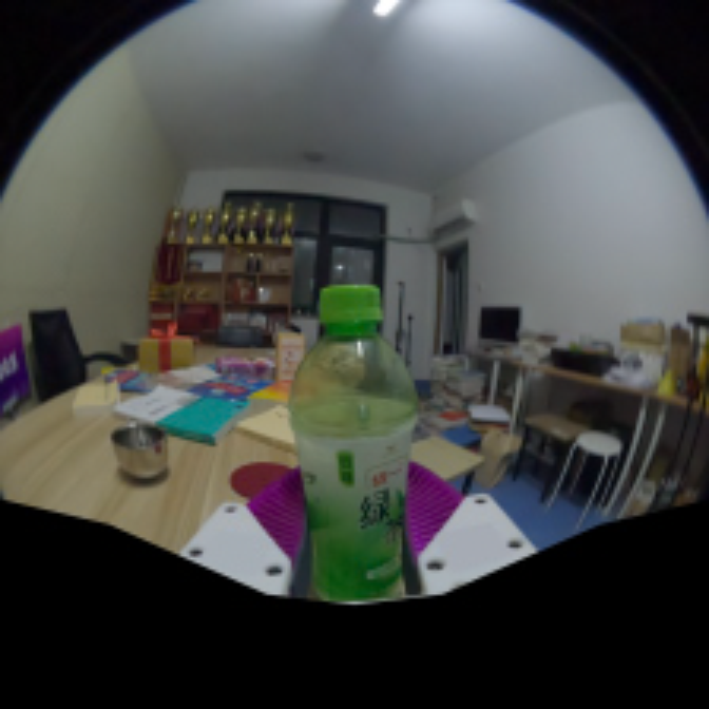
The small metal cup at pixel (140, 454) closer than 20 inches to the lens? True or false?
true

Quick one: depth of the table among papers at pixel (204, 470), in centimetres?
About 30.0 centimetres from the camera.

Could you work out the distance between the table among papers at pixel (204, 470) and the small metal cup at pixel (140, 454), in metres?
Approximately 0.093 metres.

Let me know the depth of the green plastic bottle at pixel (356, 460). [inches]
3.6 inches, roughly.

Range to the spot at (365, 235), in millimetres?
Around 3438 millimetres.

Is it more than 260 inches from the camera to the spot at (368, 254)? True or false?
false

